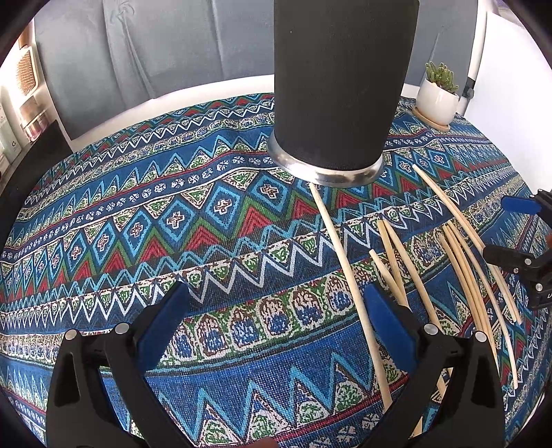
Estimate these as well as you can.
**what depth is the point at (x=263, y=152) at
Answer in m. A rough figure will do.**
0.19

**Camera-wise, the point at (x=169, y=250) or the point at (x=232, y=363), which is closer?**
point at (x=232, y=363)

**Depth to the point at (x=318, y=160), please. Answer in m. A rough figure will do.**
0.16

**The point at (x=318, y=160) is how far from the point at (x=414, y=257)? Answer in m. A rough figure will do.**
0.10

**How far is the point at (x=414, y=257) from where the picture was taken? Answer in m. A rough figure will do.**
0.12

